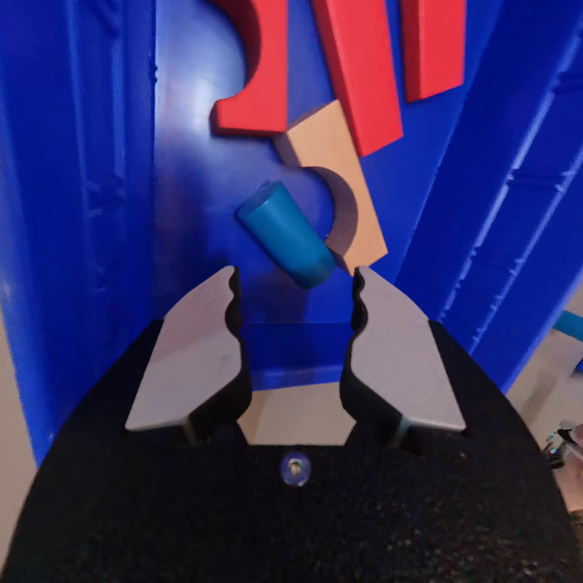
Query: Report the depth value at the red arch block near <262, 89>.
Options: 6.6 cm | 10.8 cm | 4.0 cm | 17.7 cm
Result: 10.8 cm
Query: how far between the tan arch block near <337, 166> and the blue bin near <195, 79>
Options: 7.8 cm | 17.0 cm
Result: 7.8 cm
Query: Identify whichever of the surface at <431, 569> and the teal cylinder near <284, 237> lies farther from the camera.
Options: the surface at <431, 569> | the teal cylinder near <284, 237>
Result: the teal cylinder near <284, 237>
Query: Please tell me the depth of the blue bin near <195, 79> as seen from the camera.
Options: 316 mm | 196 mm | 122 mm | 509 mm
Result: 122 mm
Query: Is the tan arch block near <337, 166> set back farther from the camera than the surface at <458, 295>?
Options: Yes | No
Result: No
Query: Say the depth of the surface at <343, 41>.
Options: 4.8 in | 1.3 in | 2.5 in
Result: 4.8 in
